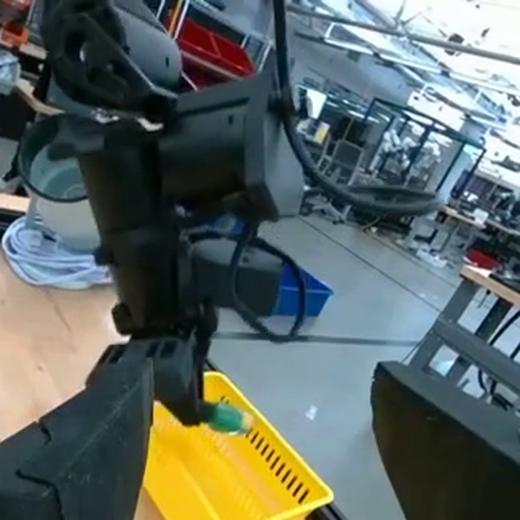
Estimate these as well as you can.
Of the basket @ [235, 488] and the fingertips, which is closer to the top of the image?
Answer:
the fingertips
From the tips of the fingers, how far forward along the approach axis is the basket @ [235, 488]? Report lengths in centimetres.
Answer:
24.7 cm
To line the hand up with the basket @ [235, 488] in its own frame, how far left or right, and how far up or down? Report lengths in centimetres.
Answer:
1.2 cm right and 24.8 cm down
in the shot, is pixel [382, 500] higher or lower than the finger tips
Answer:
lower
